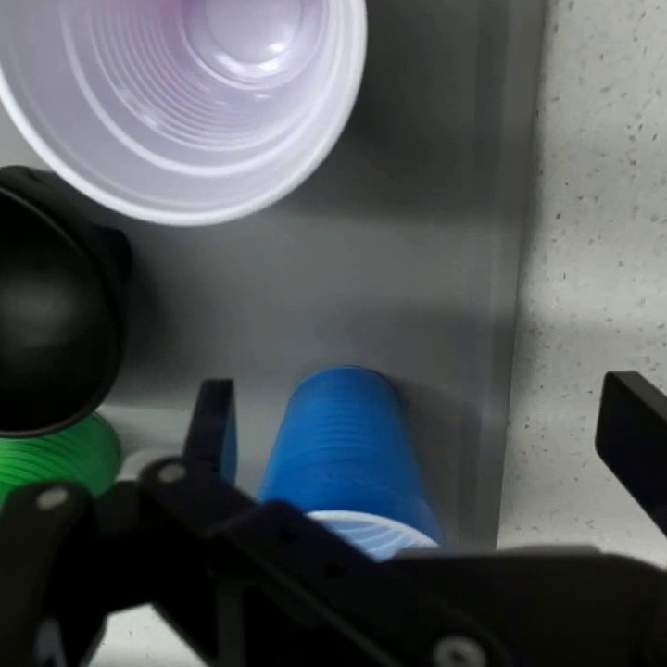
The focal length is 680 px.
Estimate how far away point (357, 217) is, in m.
0.298
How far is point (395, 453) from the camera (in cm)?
27.0
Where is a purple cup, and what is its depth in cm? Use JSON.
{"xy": [174, 106], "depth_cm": 23.1}
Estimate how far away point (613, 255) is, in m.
0.294
